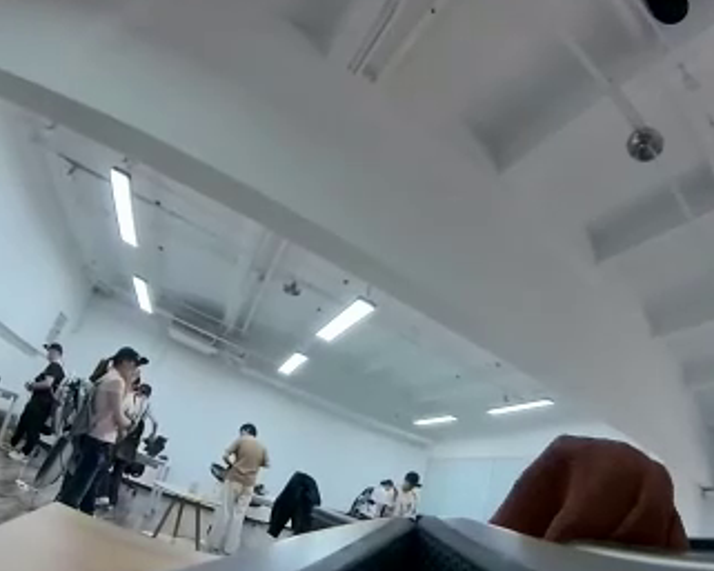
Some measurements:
depth reading for point (281, 465)	17.7 ft
estimated depth of point (216, 516)	10.5 ft
depth reading for point (312, 247)	5.9 ft
point (341, 414) depth	20.0 ft
point (221, 367) distance to camera	19.0 ft
